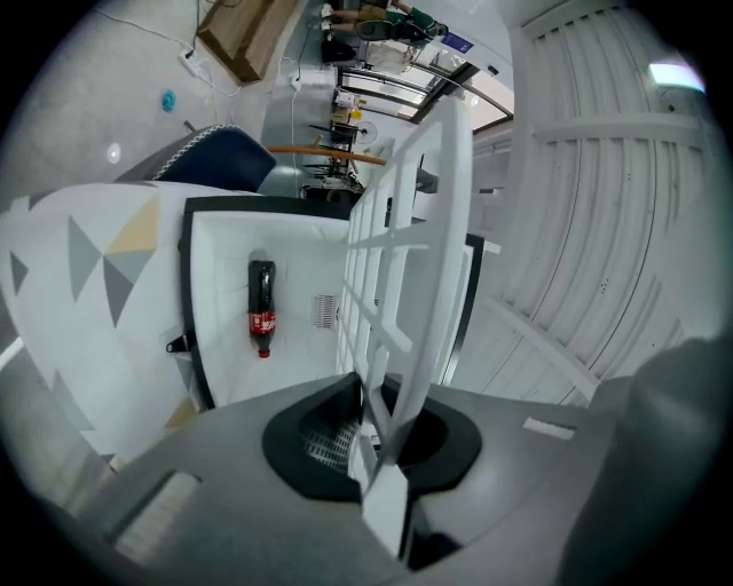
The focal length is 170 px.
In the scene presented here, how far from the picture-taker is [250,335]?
1.189 ft

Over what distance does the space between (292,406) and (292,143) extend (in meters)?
3.73

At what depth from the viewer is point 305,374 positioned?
1.482 ft

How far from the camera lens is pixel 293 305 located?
0.42 meters

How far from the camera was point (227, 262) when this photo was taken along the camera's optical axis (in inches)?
10.65

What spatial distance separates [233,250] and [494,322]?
236.0cm

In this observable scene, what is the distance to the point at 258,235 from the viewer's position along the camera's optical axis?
34.7cm

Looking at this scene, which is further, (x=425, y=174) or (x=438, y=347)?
(x=425, y=174)

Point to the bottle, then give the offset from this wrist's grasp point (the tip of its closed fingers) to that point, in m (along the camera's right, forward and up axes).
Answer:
(262, 306), offset (-0.237, 0.240, 0.014)

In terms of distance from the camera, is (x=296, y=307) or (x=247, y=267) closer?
(x=247, y=267)

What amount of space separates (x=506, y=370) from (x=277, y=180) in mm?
4329

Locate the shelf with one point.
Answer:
[424,228]

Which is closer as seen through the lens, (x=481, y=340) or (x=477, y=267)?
(x=477, y=267)

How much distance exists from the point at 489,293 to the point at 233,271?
7.589 ft

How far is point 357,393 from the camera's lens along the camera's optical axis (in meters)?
0.10

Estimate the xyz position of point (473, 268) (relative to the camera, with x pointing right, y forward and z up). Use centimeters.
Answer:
(17.8, 25.9, 3.3)

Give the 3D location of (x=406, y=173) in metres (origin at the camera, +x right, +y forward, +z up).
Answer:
(0.020, 0.078, 0.059)

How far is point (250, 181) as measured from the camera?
1.433ft

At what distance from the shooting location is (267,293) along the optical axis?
14.03 inches
